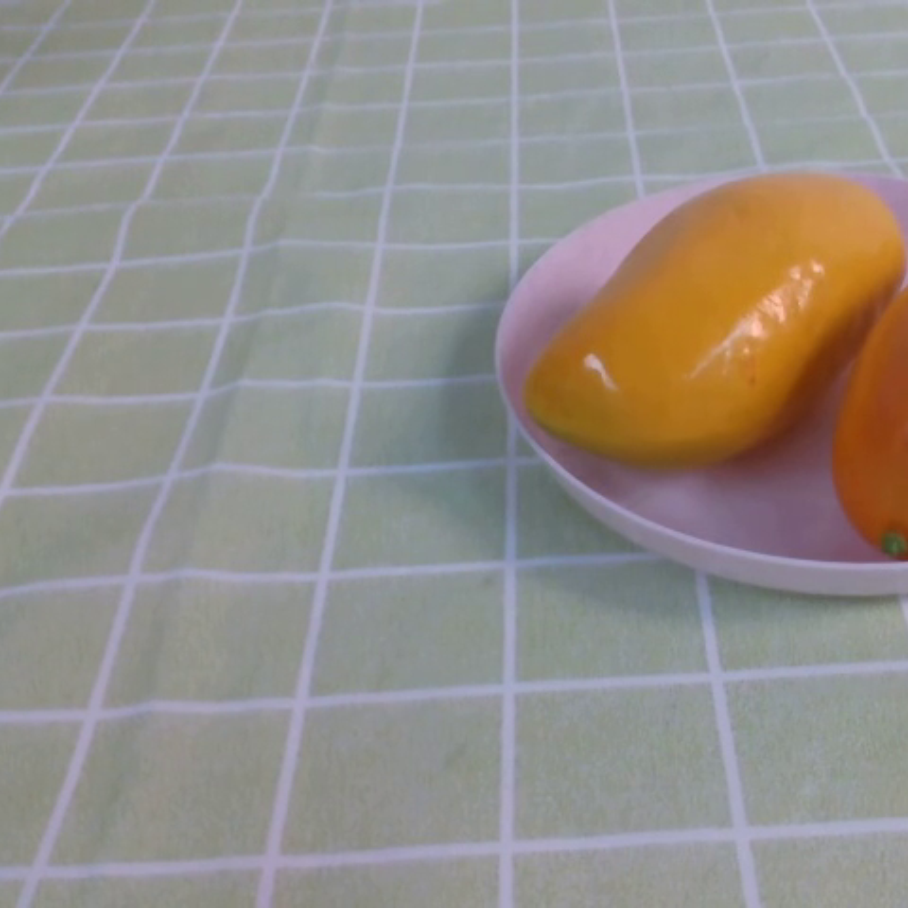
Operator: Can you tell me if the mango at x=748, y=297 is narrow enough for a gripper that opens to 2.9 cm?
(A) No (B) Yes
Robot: A
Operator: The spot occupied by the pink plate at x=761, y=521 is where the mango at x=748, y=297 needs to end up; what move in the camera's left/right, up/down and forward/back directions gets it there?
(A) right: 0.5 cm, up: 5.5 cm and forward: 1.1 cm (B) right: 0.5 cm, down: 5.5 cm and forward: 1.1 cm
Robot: B
